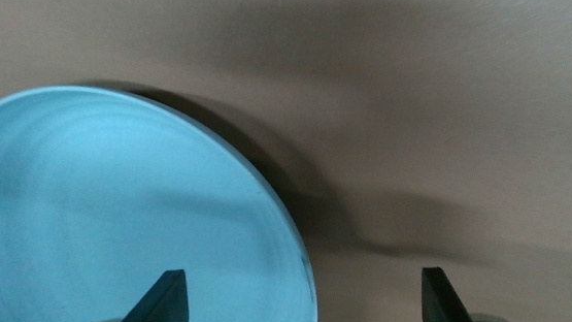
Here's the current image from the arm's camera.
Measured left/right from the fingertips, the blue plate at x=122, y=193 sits ten centimetres left.
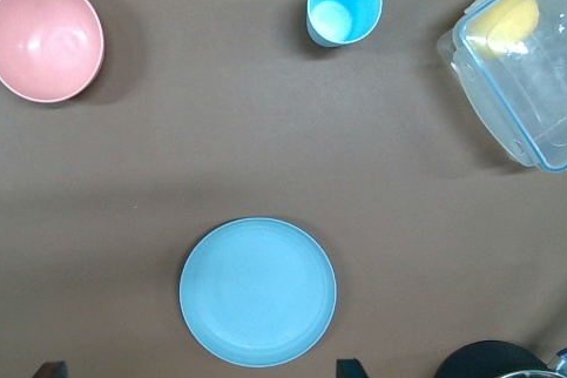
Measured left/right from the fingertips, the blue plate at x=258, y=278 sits five centimetres right.
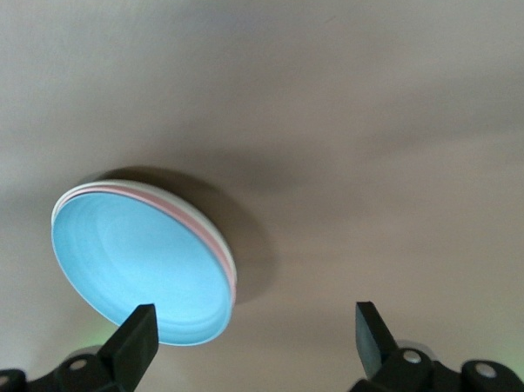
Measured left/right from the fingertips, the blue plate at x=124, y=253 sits fifteen centimetres left.
